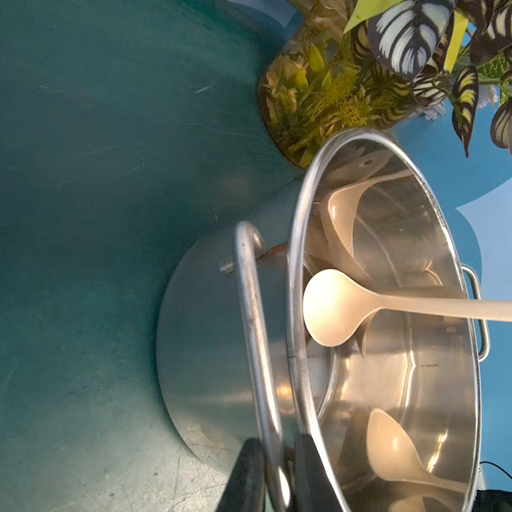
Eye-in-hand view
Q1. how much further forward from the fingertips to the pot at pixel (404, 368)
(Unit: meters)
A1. 0.174 meters

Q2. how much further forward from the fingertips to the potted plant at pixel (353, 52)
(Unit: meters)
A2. 0.282 meters

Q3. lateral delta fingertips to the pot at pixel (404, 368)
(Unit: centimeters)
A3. 13.5 centimeters to the right

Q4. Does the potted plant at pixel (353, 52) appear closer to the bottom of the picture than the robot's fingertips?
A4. no

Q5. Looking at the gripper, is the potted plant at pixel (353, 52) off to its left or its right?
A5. right

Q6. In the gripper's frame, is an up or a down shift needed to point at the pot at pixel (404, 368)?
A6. down

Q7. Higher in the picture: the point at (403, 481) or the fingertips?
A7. the fingertips

